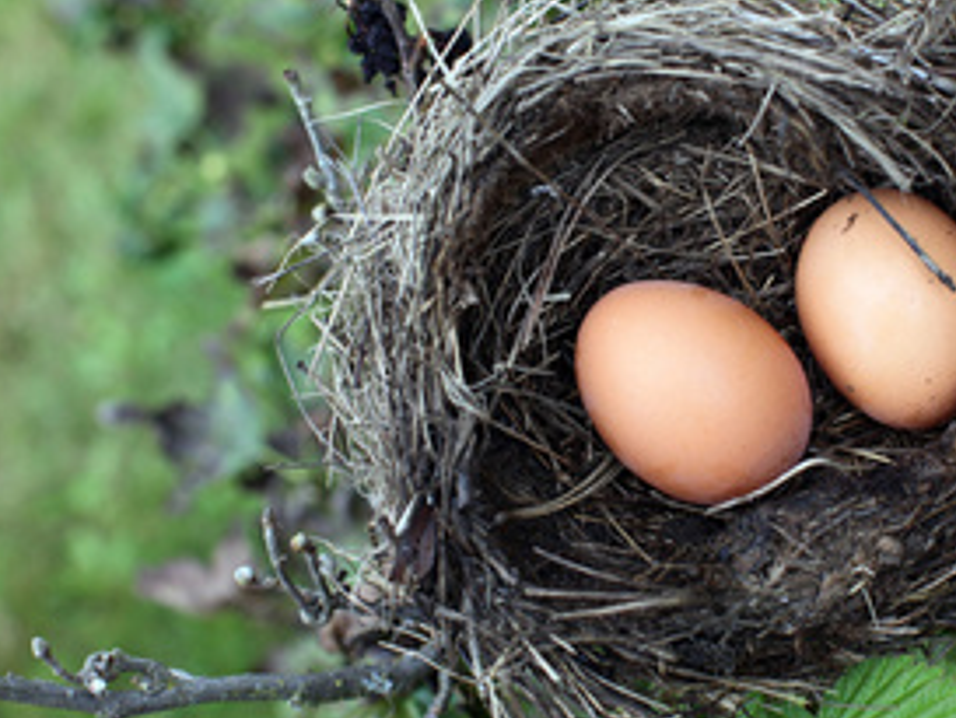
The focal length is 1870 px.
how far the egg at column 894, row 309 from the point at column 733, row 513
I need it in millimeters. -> 66 mm
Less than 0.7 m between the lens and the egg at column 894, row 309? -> yep
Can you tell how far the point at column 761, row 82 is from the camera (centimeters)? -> 44.0 cm
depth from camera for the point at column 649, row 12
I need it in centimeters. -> 43.4 cm
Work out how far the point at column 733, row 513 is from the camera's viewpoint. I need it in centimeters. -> 47.4 cm
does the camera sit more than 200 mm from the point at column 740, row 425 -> yep
